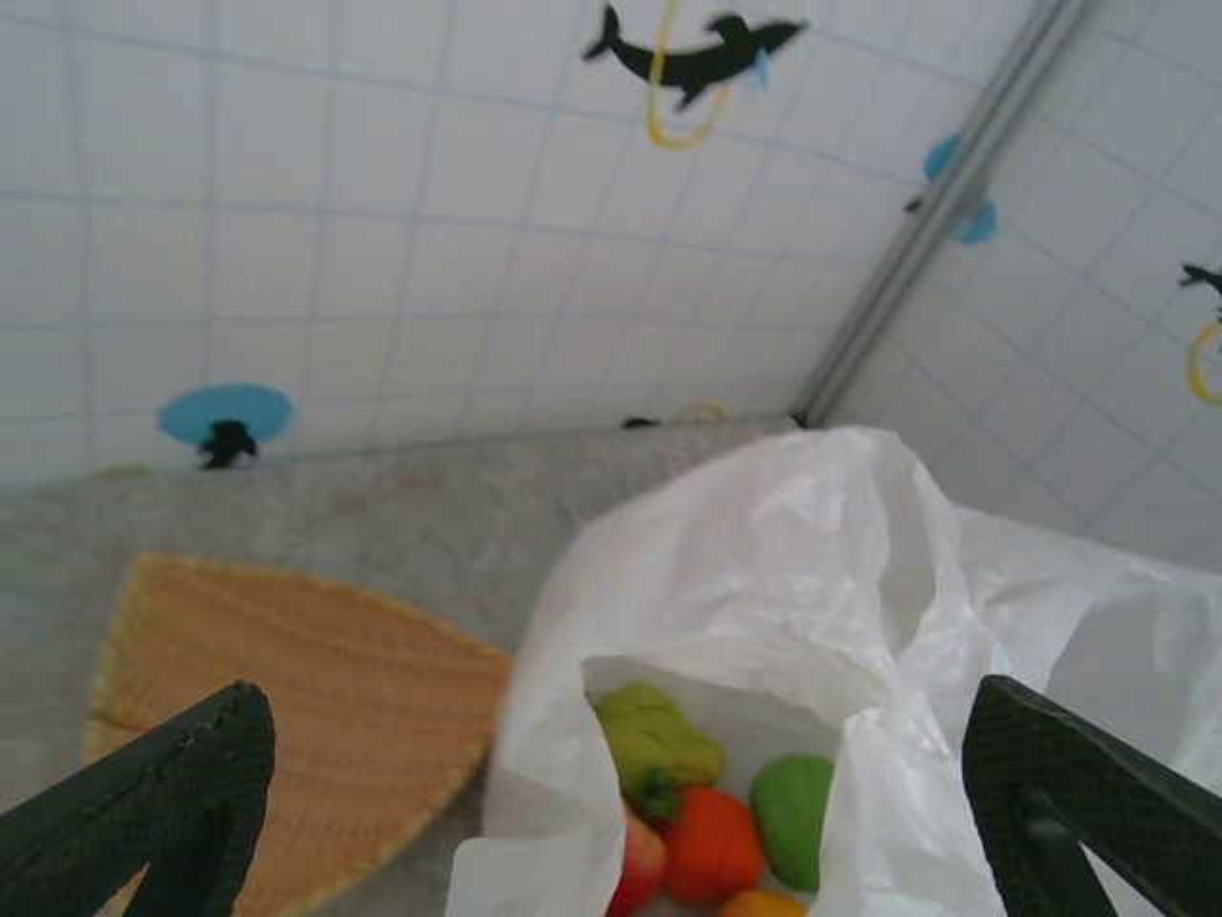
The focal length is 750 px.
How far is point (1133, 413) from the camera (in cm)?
64.2
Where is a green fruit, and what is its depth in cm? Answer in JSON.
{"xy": [791, 788], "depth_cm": 41.3}
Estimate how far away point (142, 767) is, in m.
0.07
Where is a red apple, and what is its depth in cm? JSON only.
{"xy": [638, 887], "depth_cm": 37.7}
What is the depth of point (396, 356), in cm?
57.5
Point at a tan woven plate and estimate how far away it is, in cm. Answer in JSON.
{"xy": [384, 696], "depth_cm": 44.1}
